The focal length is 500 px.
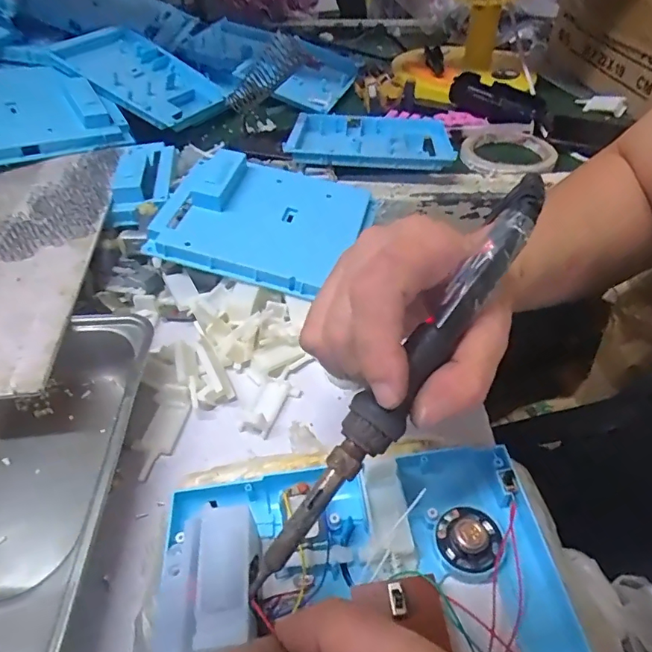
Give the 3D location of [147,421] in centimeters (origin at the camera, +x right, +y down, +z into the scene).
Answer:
(-11.0, 5.9, 30.6)

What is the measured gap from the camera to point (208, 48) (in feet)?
2.311

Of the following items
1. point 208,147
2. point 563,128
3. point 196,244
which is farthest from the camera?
point 563,128

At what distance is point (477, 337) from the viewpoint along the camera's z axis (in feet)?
0.655

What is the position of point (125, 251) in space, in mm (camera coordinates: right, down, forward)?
(-160, -60, 396)

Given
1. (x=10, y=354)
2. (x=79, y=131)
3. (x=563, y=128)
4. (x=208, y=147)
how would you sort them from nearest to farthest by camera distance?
(x=10, y=354), (x=79, y=131), (x=208, y=147), (x=563, y=128)

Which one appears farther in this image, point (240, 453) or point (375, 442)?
point (240, 453)

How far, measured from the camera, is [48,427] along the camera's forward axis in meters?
0.304

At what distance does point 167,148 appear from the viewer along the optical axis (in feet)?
1.605

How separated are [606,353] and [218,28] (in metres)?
0.703

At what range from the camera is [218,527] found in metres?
0.197

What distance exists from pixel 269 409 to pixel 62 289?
16.1 cm

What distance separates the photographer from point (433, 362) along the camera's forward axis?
7.59 inches

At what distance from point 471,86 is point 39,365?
21.95 inches

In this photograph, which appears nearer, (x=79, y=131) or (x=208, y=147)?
(x=79, y=131)

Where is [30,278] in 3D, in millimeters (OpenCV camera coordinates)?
(-202, -32, 338)

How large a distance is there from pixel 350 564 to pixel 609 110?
0.644 meters

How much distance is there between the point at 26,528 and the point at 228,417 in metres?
0.120

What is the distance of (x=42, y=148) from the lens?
46.7cm

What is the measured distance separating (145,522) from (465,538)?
0.165 metres

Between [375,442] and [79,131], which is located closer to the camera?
[375,442]

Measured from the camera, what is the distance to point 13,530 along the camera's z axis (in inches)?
10.27

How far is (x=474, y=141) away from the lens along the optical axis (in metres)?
0.547
